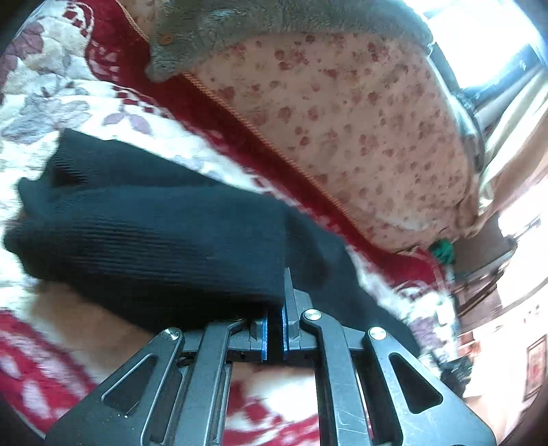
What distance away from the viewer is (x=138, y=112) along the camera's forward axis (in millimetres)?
217

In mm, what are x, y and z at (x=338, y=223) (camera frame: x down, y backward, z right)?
(-4, -463, 151)

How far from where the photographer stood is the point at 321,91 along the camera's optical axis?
1.168 feet

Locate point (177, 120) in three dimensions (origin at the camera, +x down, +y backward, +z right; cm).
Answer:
(-15.8, -27.0, -14.3)

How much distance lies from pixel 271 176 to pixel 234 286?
30.3 cm

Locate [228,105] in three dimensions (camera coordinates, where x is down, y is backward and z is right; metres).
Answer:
(-0.214, -0.329, -0.076)

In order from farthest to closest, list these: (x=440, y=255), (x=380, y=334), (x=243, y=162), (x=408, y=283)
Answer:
(x=440, y=255) → (x=408, y=283) → (x=243, y=162) → (x=380, y=334)

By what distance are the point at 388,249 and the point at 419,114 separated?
41.8cm

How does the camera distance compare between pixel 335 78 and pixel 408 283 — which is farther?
pixel 408 283

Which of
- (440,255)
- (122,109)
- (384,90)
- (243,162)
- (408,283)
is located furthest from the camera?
(440,255)

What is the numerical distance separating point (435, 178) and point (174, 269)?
29.63 inches

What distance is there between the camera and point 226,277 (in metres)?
0.086

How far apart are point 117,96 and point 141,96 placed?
0.046m

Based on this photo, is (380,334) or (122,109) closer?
(380,334)

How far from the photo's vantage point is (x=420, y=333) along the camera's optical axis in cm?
42.3

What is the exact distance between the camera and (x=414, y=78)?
0.349m

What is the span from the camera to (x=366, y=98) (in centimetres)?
37.6

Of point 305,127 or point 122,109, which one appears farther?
point 305,127

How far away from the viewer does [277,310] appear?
9.0cm

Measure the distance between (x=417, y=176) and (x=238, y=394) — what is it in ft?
2.231

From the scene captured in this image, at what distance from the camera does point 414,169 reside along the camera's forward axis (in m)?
0.510

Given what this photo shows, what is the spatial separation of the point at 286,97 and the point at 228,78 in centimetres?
11.4

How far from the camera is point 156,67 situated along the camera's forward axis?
23.8 centimetres
